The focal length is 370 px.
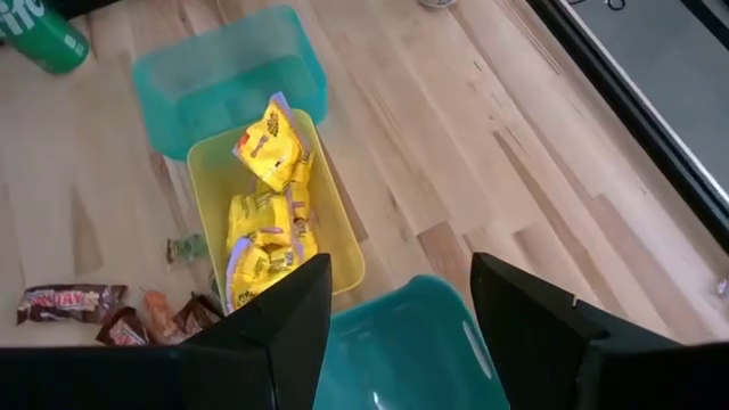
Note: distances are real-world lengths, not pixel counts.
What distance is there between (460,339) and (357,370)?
103mm

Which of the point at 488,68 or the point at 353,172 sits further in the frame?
the point at 488,68

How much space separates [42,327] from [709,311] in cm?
67.1

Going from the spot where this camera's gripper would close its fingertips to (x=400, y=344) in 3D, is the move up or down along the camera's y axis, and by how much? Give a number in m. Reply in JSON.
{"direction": "down", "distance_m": 0.116}

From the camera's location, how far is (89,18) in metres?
0.496

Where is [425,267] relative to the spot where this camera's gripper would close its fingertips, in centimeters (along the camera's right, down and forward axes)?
(4.5, 4.5, 27.4)

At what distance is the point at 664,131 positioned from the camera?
0.399 meters

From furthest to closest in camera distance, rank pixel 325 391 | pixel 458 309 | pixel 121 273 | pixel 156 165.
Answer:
1. pixel 156 165
2. pixel 121 273
3. pixel 325 391
4. pixel 458 309

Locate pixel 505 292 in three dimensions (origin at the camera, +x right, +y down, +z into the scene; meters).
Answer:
(0.030, 0.020, 0.083)

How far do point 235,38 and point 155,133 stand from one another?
14.4 cm

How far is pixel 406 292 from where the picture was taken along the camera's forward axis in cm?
32.6

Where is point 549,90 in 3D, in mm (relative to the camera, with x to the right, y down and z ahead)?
(212, -137, 438)

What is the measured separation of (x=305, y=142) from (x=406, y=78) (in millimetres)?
156

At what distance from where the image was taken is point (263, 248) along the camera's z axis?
0.352m

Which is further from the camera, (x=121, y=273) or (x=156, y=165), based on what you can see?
(x=156, y=165)

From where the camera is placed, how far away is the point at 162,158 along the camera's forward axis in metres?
0.430

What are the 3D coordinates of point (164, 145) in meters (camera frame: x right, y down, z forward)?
(-0.211, -0.061, 0.373)

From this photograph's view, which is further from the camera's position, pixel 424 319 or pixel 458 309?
pixel 424 319

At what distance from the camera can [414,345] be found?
35.6 centimetres

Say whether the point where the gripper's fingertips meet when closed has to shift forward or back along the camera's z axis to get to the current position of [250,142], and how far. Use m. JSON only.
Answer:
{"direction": "forward", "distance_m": 0.226}

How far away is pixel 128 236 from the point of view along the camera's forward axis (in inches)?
15.87

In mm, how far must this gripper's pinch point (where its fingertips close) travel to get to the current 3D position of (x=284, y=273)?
247

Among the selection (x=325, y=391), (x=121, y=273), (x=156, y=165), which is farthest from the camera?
(x=156, y=165)

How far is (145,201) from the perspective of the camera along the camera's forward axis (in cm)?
41.5

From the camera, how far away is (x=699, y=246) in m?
0.377

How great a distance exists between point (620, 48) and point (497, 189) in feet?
4.897

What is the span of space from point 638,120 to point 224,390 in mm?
492
